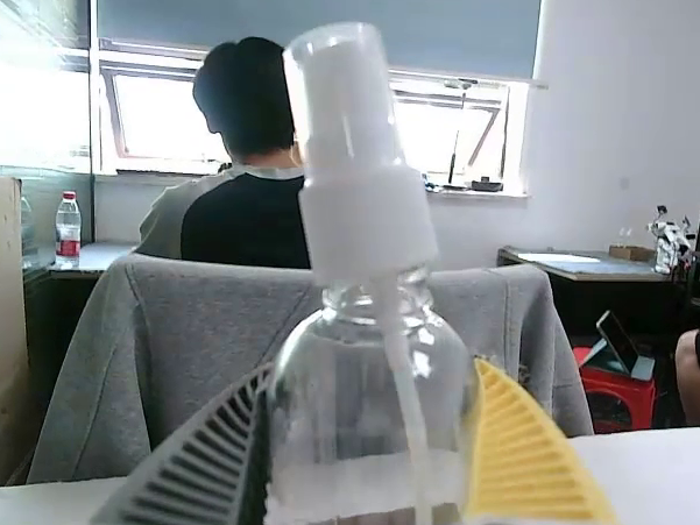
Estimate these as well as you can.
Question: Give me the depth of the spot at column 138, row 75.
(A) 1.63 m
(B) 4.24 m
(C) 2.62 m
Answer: C

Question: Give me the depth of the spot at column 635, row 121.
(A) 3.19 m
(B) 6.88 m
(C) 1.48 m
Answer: A

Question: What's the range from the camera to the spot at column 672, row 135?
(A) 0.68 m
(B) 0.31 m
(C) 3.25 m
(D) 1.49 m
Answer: C

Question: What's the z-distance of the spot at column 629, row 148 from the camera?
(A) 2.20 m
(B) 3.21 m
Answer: B

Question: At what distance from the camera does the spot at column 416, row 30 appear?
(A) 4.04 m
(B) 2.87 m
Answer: B

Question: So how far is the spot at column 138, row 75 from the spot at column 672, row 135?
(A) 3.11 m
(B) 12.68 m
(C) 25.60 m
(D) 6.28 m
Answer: A

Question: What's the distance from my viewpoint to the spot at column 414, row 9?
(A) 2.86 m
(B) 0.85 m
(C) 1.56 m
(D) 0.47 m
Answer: A

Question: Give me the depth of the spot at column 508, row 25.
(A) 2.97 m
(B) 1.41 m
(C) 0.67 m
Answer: A

